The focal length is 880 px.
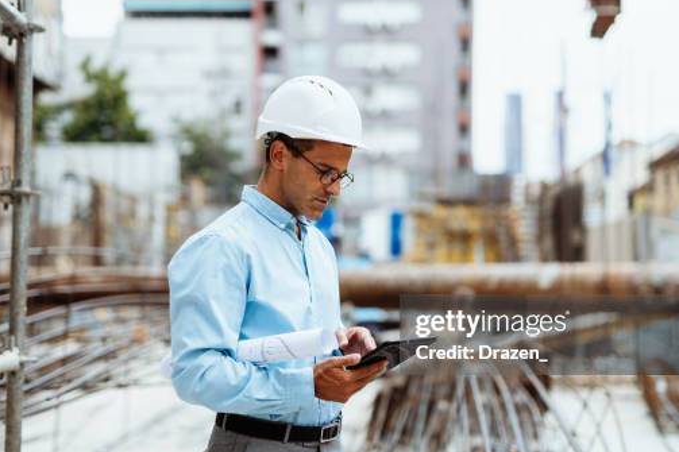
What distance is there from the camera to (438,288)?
735cm

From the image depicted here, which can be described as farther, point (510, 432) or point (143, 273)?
point (143, 273)

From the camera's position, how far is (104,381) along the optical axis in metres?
4.83

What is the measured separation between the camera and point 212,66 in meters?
43.6

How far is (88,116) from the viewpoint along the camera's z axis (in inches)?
1154

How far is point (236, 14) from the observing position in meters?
45.4

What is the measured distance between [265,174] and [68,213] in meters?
14.6

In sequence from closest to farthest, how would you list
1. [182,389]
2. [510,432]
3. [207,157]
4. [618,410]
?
[182,389] → [510,432] → [618,410] → [207,157]

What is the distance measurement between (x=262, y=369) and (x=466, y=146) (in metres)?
38.6

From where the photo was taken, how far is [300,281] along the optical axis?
1745 mm

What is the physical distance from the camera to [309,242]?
1889 millimetres

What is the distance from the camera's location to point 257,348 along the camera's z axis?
157 centimetres

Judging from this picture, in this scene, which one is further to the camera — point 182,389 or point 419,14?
point 419,14

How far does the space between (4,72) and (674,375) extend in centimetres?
839

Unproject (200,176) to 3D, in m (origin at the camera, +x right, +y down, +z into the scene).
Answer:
(-5.43, -1.95, 34.12)

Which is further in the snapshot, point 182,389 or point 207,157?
point 207,157

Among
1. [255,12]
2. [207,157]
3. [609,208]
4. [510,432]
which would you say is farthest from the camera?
[255,12]

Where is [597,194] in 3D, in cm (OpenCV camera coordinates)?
(586, -70, 2001)

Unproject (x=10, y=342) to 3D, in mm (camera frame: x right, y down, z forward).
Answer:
(-838, 295, 2210)

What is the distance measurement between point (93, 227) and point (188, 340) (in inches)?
429

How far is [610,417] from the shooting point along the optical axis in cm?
629

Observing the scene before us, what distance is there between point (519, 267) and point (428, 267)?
783 mm

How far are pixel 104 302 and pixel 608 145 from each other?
31.8ft
